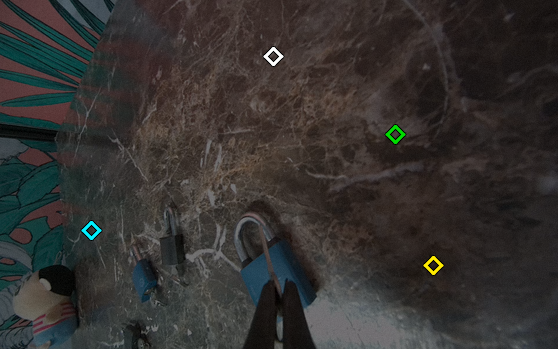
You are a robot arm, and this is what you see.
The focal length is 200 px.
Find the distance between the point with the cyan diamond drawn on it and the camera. 414 mm, roughly.
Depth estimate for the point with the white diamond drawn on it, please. Approximately 141 mm.
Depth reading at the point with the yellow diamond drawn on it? The camera is 92 mm from the point with the yellow diamond drawn on it.
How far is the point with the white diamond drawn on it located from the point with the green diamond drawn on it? Estimated: 97 mm.
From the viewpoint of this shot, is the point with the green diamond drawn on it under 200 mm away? yes
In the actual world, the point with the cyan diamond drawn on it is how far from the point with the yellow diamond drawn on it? It comes to 571 mm.
